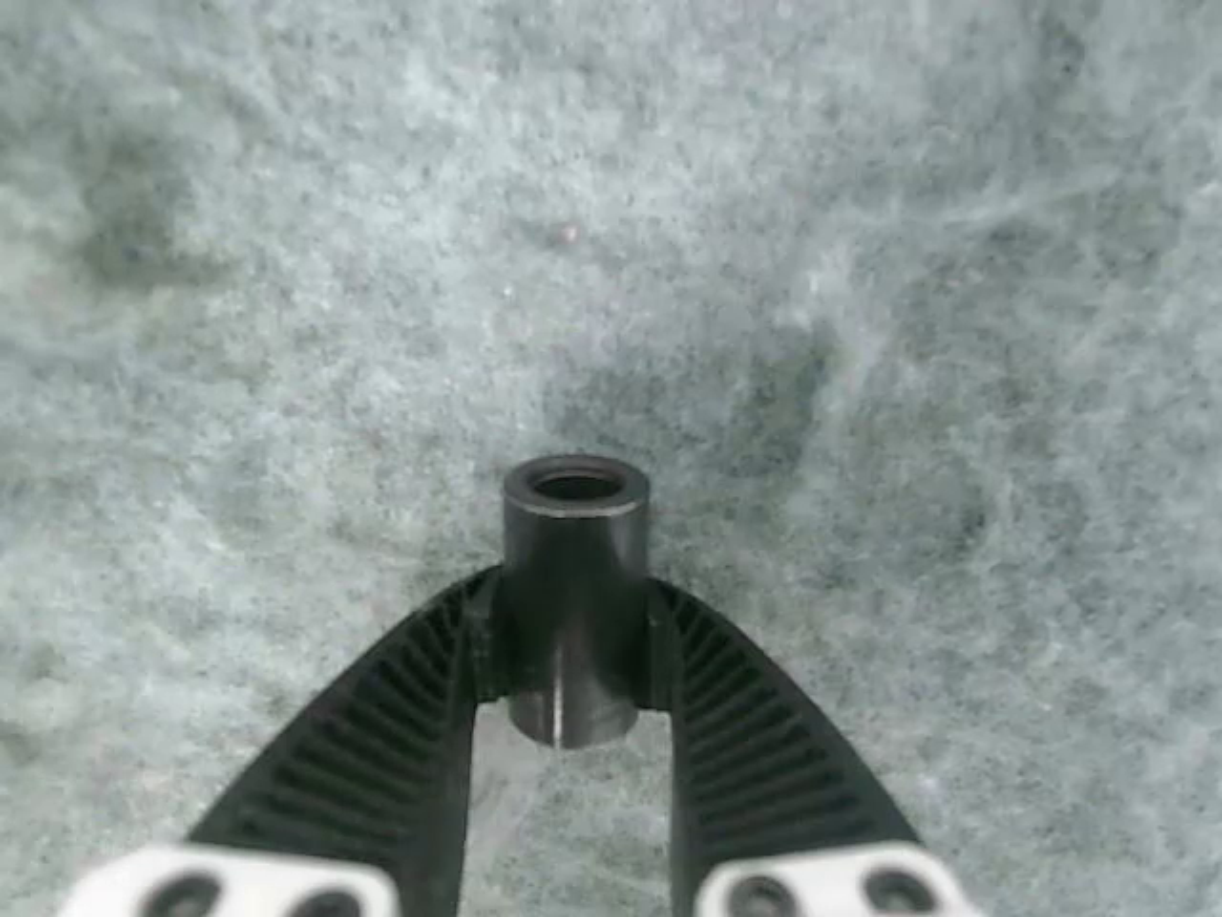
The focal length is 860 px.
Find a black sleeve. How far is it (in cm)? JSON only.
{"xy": [575, 537], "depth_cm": 10.6}
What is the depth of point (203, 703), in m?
0.135
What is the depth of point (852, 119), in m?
0.123
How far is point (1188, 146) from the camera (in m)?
0.125
